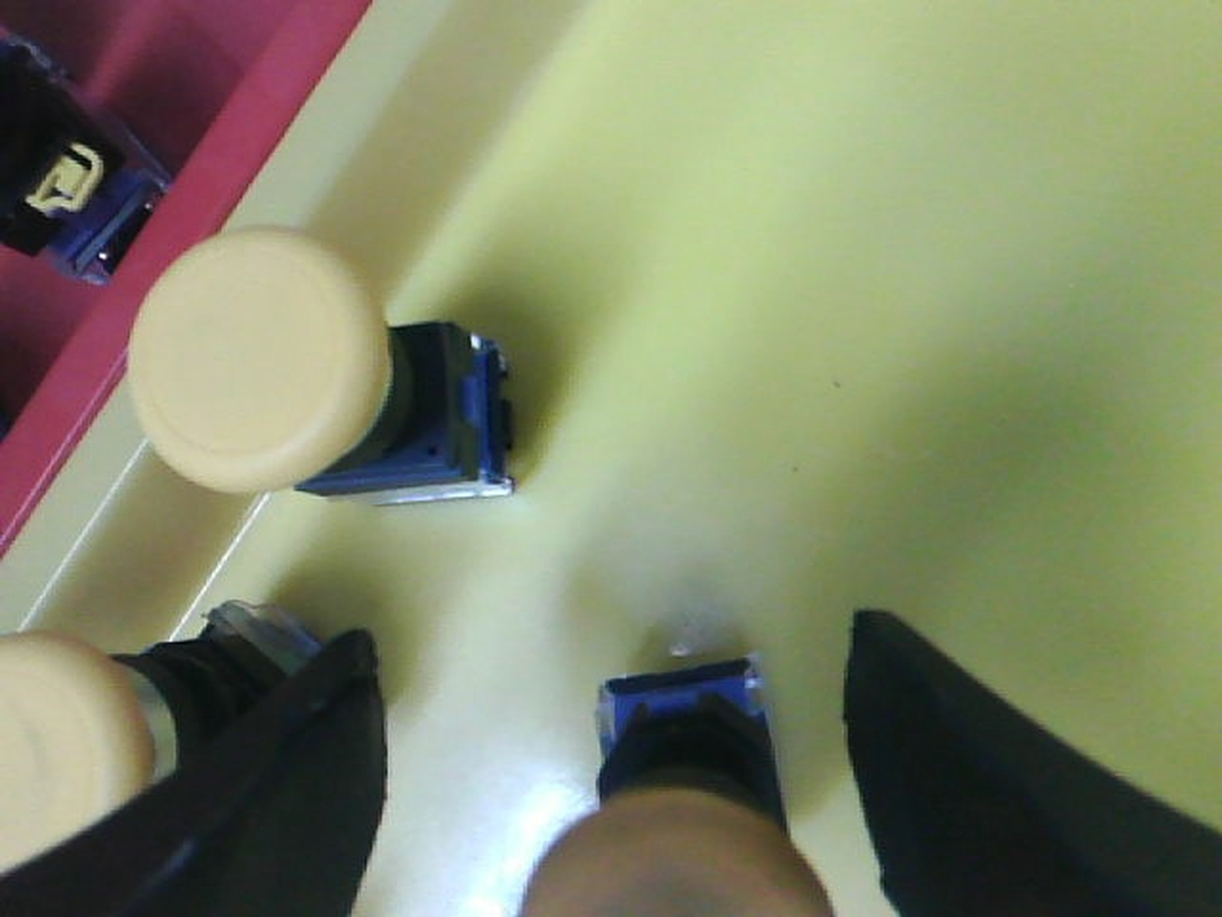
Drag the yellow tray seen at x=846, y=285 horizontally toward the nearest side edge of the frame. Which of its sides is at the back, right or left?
left
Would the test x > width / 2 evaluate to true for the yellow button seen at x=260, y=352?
no
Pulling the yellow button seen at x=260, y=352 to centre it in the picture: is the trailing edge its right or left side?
left
